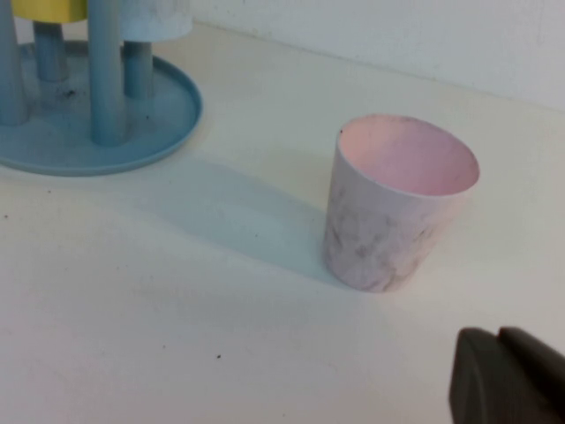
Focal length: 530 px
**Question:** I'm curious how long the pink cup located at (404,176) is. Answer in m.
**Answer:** about 0.108 m

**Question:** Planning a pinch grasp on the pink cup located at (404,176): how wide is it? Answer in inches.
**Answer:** about 2.7 in

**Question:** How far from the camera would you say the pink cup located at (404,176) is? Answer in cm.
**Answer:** about 35.2 cm

